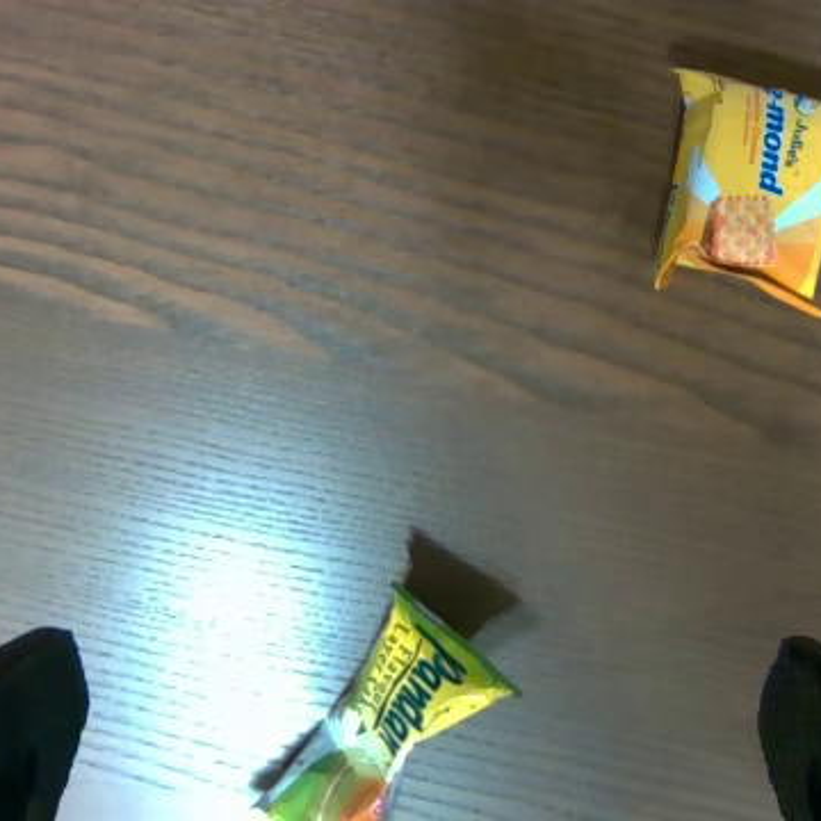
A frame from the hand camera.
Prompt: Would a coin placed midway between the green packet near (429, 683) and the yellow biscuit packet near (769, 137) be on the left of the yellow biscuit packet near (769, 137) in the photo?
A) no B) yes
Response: B

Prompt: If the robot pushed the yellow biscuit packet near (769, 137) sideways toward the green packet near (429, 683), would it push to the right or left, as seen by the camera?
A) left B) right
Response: A

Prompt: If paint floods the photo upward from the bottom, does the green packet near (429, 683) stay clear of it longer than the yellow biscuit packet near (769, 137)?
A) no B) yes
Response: A

